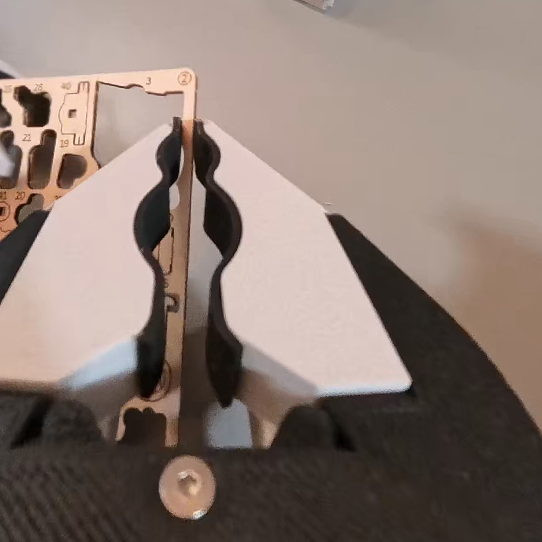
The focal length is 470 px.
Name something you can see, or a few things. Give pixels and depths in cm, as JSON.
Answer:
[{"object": "sheet", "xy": [68, 144], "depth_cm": 14.9}]

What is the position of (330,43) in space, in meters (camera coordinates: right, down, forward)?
(0.028, -0.108, 0.212)

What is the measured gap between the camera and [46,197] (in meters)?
0.15

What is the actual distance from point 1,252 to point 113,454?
4.4 cm

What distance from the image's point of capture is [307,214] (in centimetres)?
9.7

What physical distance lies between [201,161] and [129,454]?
0.08 meters

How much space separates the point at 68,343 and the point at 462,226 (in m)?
0.15

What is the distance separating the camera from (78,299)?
0.07 m

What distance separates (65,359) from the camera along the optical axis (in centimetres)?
6.7

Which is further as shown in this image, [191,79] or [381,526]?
[191,79]

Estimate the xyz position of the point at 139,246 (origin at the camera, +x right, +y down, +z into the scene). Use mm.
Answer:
(-25, -5, 86)

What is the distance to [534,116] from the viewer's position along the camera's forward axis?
193 mm

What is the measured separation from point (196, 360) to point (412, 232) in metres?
0.09

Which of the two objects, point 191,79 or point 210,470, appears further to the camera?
point 191,79

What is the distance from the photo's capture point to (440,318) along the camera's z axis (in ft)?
0.27

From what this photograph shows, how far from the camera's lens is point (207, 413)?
0.17 m

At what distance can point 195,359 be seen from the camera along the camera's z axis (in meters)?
0.17
